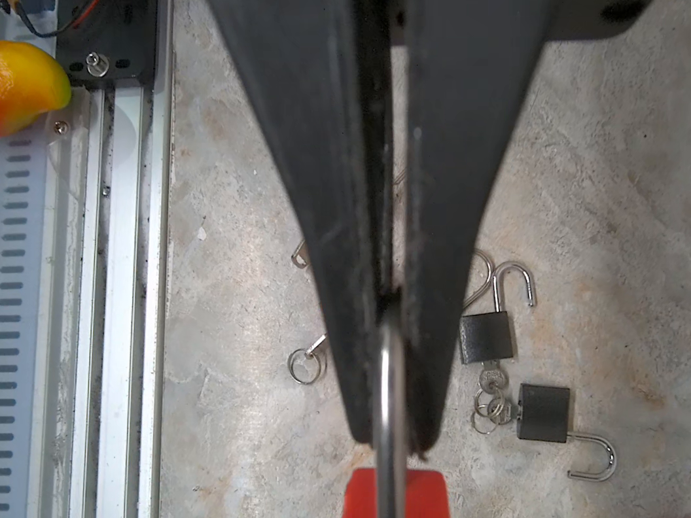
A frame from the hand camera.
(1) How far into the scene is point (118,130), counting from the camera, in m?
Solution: ~0.355 metres
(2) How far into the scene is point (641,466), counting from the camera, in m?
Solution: ~0.241 metres
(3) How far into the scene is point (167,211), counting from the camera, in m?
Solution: ~0.338 metres
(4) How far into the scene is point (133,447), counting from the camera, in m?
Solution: ~0.304 metres
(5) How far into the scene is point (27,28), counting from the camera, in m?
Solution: ~0.377 metres
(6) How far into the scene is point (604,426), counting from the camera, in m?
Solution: ~0.250 metres
